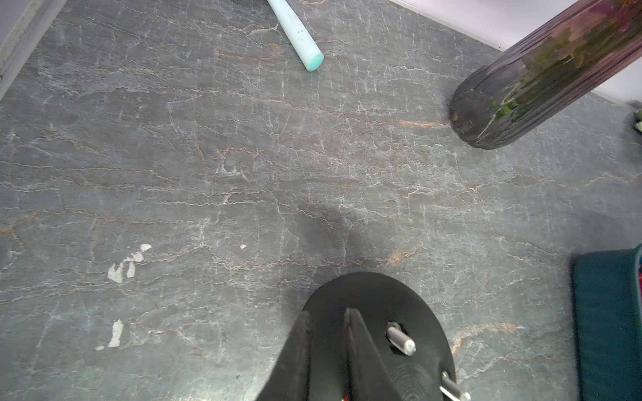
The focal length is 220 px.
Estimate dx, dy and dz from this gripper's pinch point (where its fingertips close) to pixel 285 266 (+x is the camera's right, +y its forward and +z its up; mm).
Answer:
(-40, 138, -17)

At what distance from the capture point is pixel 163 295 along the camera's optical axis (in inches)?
8.07

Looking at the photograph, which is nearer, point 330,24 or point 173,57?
point 173,57

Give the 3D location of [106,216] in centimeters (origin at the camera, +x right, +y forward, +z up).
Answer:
(-20.1, 20.9, -1.6)

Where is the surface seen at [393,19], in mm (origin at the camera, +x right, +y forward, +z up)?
(106, 345, 256)

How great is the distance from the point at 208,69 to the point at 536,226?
472mm

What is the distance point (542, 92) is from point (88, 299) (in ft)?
1.564

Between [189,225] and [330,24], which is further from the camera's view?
[330,24]

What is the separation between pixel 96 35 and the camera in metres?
0.242

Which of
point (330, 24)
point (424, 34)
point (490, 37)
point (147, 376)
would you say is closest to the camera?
point (147, 376)

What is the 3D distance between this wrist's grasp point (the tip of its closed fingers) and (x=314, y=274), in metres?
0.146

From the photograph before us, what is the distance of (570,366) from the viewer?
28.2 centimetres

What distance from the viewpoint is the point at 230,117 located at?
0.255m

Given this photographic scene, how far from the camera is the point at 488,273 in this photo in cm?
28.5

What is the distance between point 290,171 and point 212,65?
0.148 m

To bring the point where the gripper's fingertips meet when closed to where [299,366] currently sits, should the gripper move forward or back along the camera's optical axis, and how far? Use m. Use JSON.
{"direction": "back", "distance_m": 0.028}

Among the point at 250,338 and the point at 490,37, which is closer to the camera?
the point at 250,338

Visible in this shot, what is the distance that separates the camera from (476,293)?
0.275 metres

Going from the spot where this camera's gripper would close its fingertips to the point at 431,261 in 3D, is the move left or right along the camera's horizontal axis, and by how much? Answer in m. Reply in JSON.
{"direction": "right", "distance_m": 0.129}

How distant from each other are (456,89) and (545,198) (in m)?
0.202

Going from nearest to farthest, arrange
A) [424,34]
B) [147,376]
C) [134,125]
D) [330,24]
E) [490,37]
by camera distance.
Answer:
[147,376]
[134,125]
[330,24]
[424,34]
[490,37]

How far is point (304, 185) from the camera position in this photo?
0.257 m

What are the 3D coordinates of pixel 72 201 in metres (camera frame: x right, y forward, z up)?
(-0.229, 0.205, -0.003)

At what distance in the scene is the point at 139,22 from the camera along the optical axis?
0.255 m

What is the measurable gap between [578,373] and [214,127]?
20.53 inches

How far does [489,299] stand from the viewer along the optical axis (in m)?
0.277

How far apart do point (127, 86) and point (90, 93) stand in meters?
0.032
